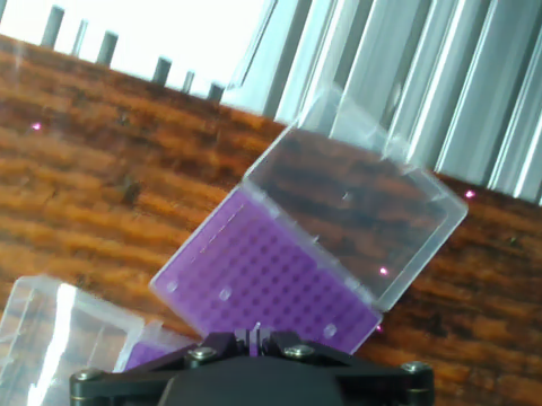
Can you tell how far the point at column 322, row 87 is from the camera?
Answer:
~34.8cm
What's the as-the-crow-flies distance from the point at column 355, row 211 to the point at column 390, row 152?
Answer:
~4.7cm
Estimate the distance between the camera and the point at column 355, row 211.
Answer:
~35.0cm
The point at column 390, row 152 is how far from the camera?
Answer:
~35.0cm
